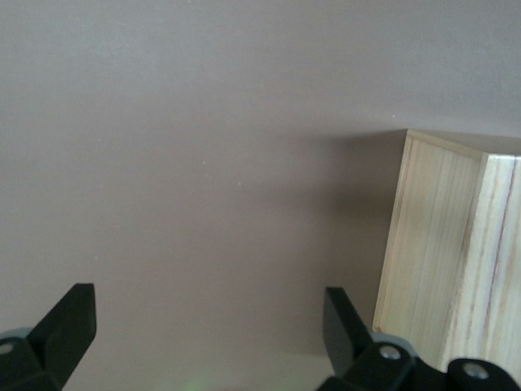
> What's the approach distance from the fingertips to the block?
The approach-axis offset between the TCP and the block is 25.3 centimeters.
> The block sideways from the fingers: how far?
The side offset from the fingertips to the block works out to 26.5 centimeters to the right.
